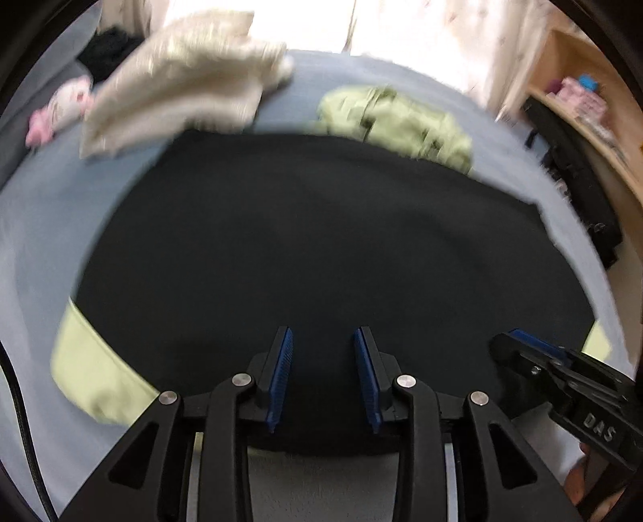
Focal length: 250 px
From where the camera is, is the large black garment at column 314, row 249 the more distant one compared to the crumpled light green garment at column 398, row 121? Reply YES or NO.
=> NO.
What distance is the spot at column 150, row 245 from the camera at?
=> Its depth is about 14.2 centimetres.
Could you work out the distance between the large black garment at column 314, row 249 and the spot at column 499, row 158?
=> It's about 48.3 centimetres.
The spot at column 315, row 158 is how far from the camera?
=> Its depth is about 21.2 centimetres.
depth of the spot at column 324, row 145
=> Its depth is about 22.4 centimetres.
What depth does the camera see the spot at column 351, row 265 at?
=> About 15.7 centimetres.
